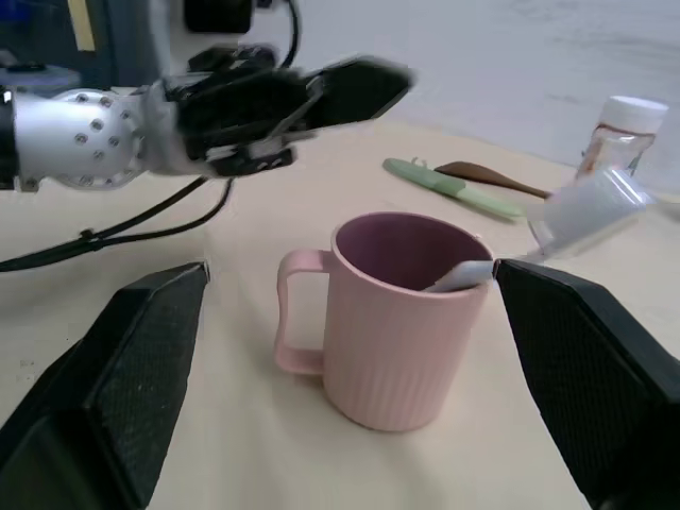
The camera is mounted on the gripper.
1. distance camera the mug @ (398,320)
Depth: 7.3 in.
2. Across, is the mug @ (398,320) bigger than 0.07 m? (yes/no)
Yes
